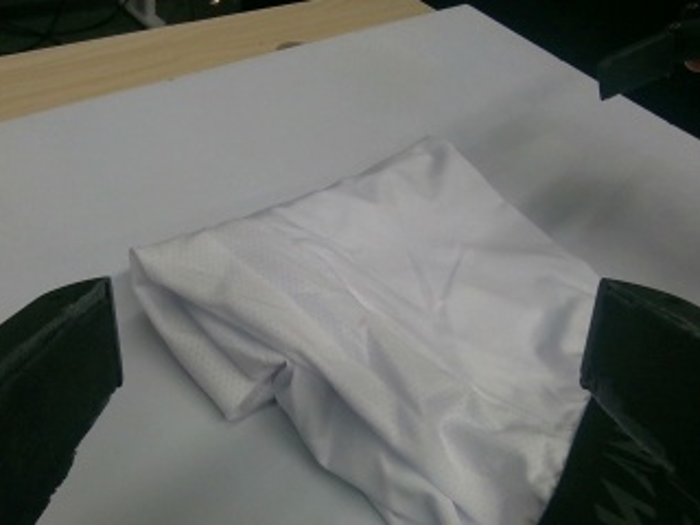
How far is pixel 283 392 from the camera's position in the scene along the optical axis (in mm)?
184

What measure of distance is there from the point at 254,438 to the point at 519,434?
0.325 ft

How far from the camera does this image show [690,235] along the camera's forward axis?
36.1 cm

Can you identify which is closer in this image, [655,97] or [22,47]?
[655,97]

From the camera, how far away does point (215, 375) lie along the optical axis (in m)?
0.181

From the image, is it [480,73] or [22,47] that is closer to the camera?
[480,73]

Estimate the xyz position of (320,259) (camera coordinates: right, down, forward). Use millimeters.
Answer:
(-14, -1, 215)

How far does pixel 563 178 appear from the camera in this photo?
36.5cm

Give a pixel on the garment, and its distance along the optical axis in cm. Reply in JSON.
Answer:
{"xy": [392, 296], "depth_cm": 23.2}

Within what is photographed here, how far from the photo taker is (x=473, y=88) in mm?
422

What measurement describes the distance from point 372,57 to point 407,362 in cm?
30.9

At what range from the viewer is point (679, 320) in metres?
0.074

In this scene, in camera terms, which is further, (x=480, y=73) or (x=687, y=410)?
(x=480, y=73)

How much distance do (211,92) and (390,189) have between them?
143mm

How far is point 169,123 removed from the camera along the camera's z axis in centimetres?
28.2

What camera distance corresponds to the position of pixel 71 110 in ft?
0.871

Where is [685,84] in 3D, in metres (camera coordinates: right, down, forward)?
(0.350, -0.187, 0.528)

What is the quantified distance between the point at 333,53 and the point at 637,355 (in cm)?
37.5
